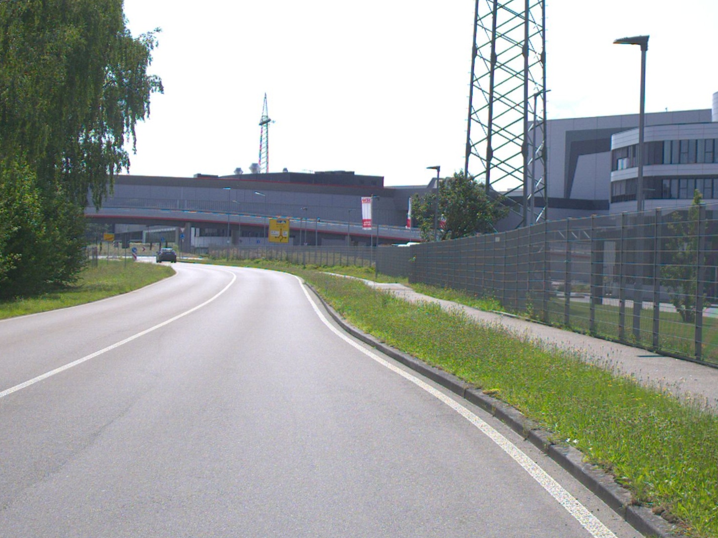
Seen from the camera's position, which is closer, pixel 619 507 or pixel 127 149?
pixel 619 507

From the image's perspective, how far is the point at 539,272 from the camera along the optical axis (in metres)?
39.0

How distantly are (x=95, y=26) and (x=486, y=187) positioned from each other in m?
27.5

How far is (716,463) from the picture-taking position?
1024 cm

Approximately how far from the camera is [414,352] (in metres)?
24.2

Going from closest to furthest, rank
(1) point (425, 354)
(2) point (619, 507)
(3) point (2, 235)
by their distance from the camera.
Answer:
(2) point (619, 507), (1) point (425, 354), (3) point (2, 235)

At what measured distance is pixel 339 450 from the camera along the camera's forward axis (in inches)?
524

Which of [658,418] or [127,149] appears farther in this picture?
[127,149]

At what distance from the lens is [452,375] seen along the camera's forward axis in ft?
64.8

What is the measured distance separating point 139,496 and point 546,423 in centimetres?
459

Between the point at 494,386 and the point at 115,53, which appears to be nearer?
the point at 494,386

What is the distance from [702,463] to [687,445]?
1.22 metres

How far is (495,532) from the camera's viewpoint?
943 centimetres

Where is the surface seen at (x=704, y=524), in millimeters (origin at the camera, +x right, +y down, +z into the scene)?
(1758, 1295, 8777)

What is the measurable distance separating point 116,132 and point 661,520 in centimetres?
5983

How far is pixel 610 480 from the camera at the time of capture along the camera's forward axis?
10.8 m

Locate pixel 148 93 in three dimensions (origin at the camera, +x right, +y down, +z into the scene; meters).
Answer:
(-8.42, -6.99, 69.38)

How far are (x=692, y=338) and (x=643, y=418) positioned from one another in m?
10.1

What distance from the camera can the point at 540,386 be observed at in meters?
17.0

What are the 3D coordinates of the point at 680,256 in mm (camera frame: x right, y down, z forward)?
(4666, -172, 25022)

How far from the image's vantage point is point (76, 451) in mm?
13099

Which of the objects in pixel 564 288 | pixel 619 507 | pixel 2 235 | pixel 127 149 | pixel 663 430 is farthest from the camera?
pixel 127 149

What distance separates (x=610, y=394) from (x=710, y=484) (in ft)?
21.2
